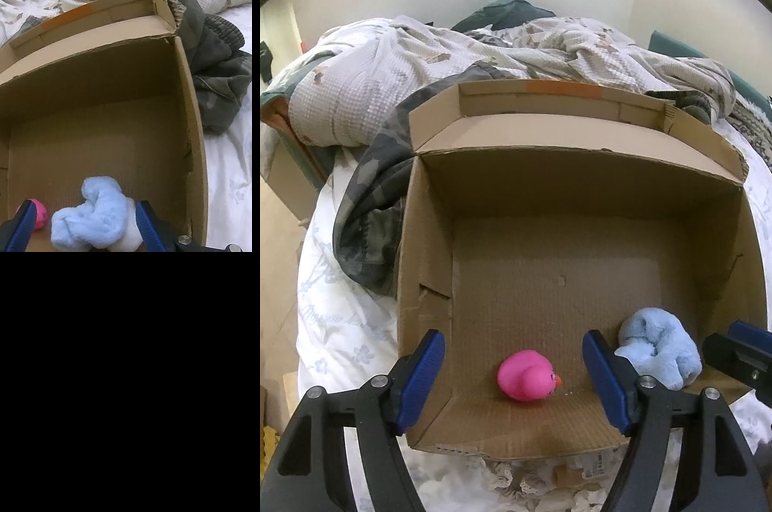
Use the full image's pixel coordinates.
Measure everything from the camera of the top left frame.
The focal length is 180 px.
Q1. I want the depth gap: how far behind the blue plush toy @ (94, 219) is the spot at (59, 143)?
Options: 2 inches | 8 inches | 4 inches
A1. 4 inches

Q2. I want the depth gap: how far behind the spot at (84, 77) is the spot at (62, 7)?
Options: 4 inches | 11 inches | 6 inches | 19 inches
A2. 11 inches

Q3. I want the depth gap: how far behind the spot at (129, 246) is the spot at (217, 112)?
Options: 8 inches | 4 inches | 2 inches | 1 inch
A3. 2 inches

